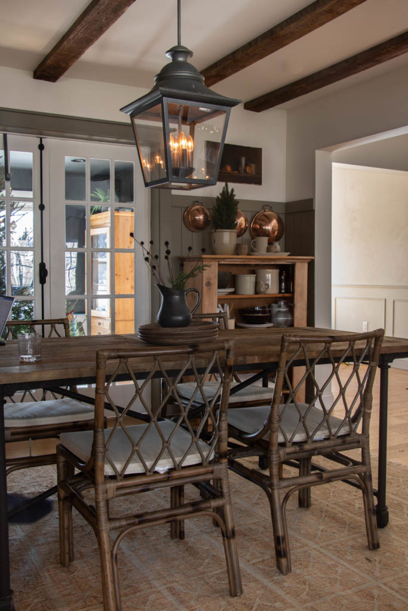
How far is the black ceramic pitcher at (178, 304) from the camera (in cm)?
247.3
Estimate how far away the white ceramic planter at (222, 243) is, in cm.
453.1
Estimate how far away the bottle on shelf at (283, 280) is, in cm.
479.7
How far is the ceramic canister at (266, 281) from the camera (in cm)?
470.3
